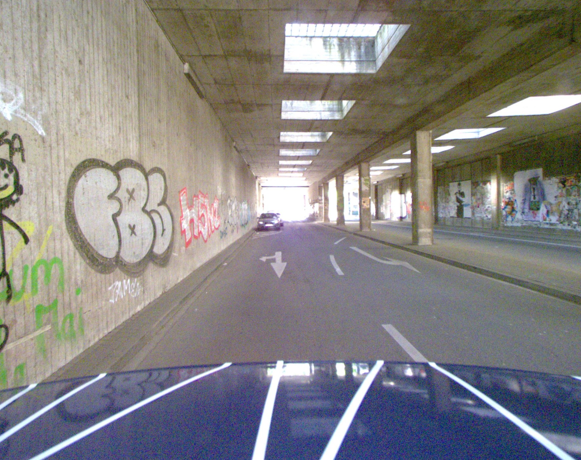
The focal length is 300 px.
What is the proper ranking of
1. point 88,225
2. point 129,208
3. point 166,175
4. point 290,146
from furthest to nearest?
point 290,146, point 166,175, point 129,208, point 88,225

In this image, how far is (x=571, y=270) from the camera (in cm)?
754

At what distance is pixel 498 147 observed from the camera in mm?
17515

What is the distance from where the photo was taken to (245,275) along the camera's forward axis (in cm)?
783

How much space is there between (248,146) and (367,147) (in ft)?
20.8

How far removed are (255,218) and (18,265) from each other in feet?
82.3

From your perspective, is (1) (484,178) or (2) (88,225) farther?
(1) (484,178)

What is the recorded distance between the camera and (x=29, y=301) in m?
2.48

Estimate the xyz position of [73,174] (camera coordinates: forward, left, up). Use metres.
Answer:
(2.98, 2.28, 0.58)

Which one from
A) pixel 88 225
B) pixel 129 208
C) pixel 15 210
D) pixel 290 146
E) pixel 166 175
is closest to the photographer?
pixel 15 210

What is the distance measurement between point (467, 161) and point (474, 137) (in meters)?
6.41

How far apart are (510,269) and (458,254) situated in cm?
228

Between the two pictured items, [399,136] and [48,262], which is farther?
[399,136]

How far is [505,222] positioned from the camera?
17.8 meters

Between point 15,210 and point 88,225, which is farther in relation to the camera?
point 88,225

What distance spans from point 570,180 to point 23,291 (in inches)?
747

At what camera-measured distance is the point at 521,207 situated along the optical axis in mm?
16722

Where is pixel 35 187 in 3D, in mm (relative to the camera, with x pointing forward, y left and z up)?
(2517, 2268, 377)

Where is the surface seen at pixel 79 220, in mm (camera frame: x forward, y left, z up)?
(3099, 2282, 100)

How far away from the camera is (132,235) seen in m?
4.22

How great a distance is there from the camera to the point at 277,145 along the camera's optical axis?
1490 centimetres

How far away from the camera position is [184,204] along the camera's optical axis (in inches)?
262

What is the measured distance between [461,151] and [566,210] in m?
6.10
